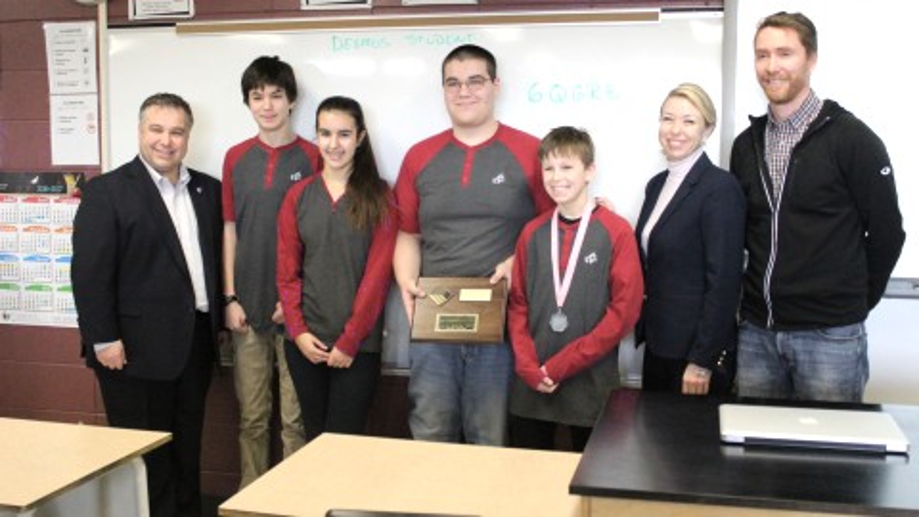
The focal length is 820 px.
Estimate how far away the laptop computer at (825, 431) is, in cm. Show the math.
Endpoints: (718, 423), (905, 434)
Physical size ≈ 35.6 cm
Size in the image = √((905 − 718)² + (434 − 423)²) = 187 px
Depth = focal length × physical size ÷ size in the image = 820 × 35.6 ÷ 187 = 156.1 cm
